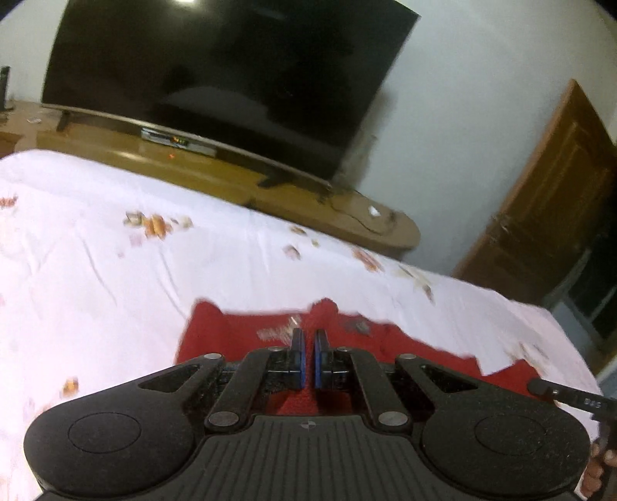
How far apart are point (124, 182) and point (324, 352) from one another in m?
0.473

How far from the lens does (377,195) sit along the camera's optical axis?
50.85 inches

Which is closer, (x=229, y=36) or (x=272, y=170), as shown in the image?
(x=229, y=36)

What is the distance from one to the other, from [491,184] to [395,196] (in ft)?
1.896

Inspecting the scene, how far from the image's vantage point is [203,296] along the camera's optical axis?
0.320 metres

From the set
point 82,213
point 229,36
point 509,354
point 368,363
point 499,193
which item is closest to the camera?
point 368,363

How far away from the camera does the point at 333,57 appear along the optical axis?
70.0cm

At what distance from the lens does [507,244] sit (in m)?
1.328

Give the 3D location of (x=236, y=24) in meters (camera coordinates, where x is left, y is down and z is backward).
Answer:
(0.217, -0.717, -0.608)

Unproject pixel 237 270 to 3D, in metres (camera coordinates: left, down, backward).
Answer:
(0.099, 0.004, -0.385)

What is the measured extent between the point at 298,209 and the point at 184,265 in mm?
551

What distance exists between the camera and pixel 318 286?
0.438m

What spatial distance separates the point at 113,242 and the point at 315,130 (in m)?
0.730

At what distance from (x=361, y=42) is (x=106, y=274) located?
0.887 meters

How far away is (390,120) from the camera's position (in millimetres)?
1084

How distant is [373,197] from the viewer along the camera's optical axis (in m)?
1.296

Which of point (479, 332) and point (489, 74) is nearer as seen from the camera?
point (479, 332)

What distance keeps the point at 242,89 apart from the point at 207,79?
4.64 inches

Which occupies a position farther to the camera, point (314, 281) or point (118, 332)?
point (314, 281)

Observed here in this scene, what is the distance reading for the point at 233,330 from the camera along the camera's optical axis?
288 mm

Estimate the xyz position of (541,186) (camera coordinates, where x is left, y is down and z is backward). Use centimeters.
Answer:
(-123.9, -43.2, -113.0)

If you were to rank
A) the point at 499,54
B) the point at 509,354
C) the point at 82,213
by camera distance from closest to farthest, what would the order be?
the point at 82,213 < the point at 509,354 < the point at 499,54

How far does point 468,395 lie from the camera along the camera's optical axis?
0.065 m
